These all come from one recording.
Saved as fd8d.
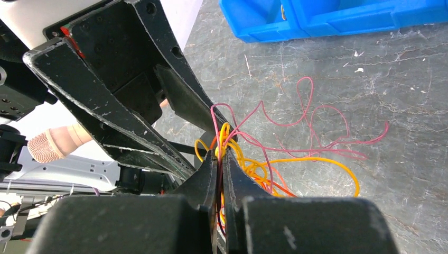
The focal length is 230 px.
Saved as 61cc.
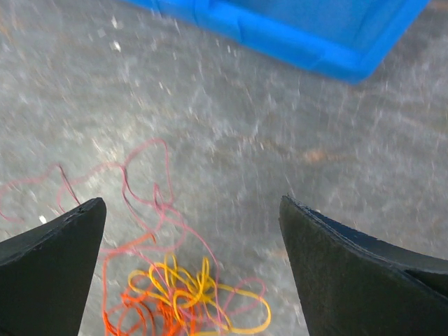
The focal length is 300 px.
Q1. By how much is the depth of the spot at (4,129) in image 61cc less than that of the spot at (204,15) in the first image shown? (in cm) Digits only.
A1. 39.6

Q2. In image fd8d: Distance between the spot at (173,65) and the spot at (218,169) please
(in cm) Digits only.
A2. 8.9

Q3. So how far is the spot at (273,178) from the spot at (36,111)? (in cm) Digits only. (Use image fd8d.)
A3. 75.0

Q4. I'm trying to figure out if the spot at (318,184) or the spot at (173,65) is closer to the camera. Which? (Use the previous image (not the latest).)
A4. spot at (173,65)

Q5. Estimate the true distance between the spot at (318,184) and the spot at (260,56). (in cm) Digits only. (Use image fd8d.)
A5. 27.3

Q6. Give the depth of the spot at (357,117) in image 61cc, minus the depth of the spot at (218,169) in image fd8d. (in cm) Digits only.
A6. 19.3

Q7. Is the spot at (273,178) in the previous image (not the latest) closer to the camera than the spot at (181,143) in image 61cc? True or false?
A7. False

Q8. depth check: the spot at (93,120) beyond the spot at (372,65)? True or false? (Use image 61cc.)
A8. True

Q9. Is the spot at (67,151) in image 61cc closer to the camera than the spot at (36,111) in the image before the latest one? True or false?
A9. True

